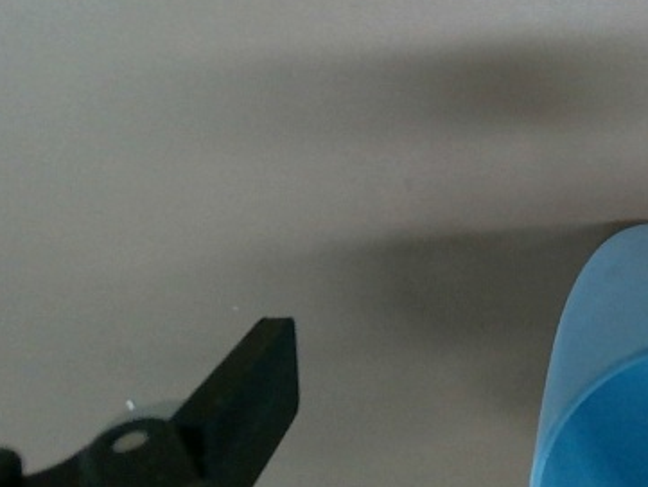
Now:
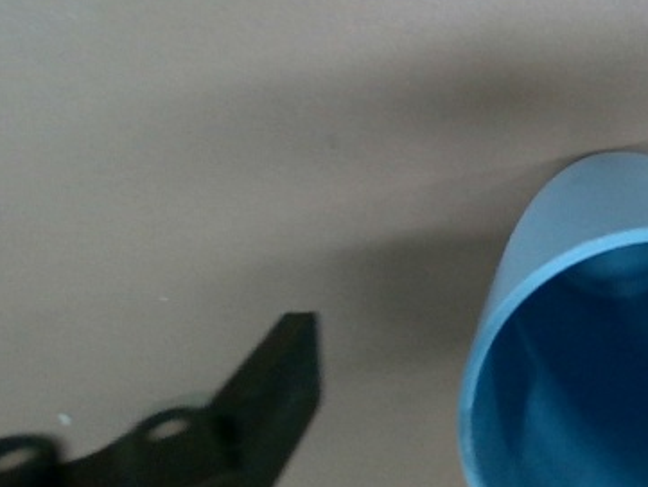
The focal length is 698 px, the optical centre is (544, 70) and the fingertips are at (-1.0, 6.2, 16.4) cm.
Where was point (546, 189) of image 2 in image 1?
[590, 265]
